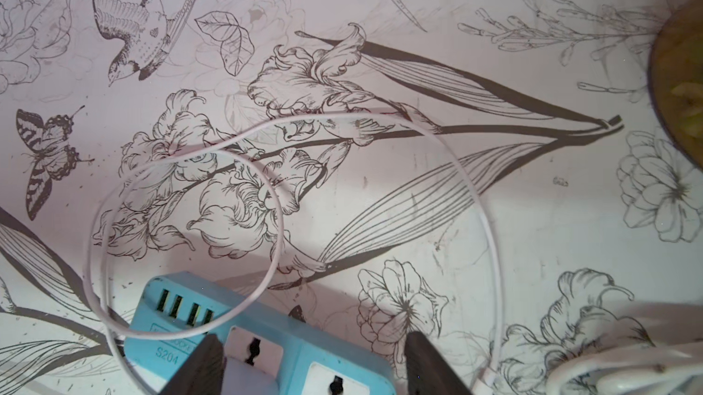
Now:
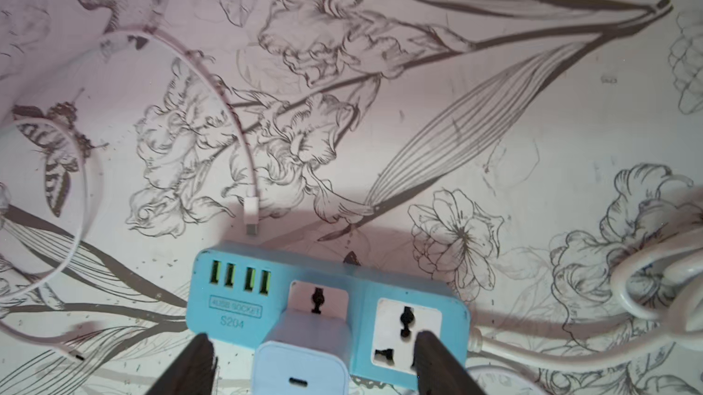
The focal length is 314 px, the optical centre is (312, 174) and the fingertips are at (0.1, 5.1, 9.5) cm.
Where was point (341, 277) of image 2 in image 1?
[279, 332]
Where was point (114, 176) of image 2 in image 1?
[92, 190]
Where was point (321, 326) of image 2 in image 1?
[250, 379]
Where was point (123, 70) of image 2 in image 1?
[123, 96]
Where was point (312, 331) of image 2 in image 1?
[240, 382]
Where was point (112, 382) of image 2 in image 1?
out of view
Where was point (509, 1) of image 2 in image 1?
[475, 95]
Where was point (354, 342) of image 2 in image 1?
out of view
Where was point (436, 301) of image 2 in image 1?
[366, 376]
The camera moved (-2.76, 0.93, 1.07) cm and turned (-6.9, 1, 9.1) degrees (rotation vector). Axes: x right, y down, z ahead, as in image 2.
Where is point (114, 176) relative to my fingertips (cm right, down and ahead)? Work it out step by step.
Same point in image 1: (92, 190)
Lens distortion: small
Corrected for the turn = (92, 190) rotated by (6.9, -1, -9.1) degrees = (87, 188)
Disparity in x = 87 - 114 = -27 px
Pixels from centre = 87 - 312 = -225 px
Depth = (focal length * move right - pixels from centre * move ahead) / disparity = (314 * (-2.76) - (-225) * 1.07) / (-27) = (-866.64 - (-240.75)) / (-27) = -625.89 / (-27) = 23.2 cm
Right of the camera = (x - centre x) * depth / focal length = (114 - 312) * 23.2 / 314 = -14.6 cm
Down from the camera = (y - centre y) * depth / focal length = (176 - 174) * 23.2 / 314 = 0.1 cm
Offset = (right, down, depth) - fingertips = (-14.6, 0.1, 23.2) - (0.1, 5.1, 9.5) = (-14.7, -5.0, 13.7) cm
Between the fingers? no
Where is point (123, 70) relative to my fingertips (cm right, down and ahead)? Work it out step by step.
Same point in image 1: (123, 96)
Lens distortion: small
Corrected for the turn = (123, 96) rotated by (6.9, -1, -9.1) degrees = (96, 87)
Disparity in x = 96 - 123 = -27 px
Pixels from centre = 96 - 312 = -216 px
Depth = (focal length * move right - pixels from centre * move ahead) / disparity = (314 * (-2.76) - (-216) * 1.07) / (-27) = (-866.64 - (-231.12)) / (-27) = -635.52 / (-27) = 23.5 cm
Right of the camera ~ -14.1 cm
Down from the camera ~ -7.3 cm
Offset = (right, down, depth) - fingertips = (-14.1, -7.3, 23.5) - (0.1, 5.1, 9.5) = (-14.2, -12.4, 14.0) cm
Between the fingers? no
